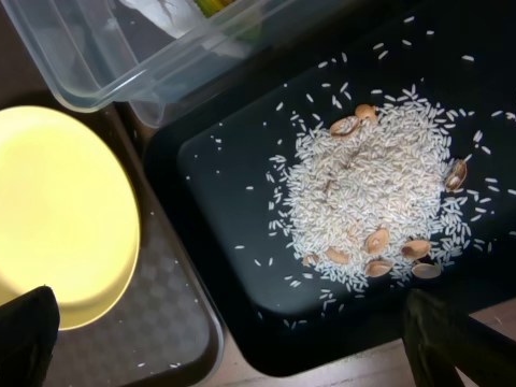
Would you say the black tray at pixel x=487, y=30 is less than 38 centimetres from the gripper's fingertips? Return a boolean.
True
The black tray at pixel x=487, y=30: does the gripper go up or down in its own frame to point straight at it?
Up
